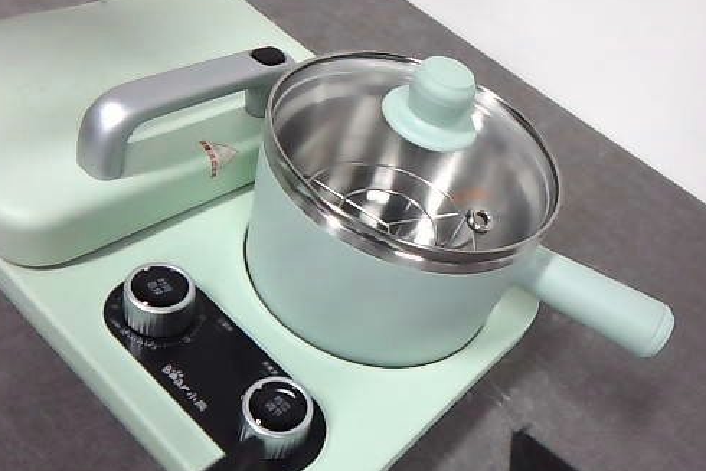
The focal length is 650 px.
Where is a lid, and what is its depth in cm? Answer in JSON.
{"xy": [405, 157], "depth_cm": 33.2}
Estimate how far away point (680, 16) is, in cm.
61.3
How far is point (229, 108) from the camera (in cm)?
38.6
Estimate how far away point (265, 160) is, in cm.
31.0
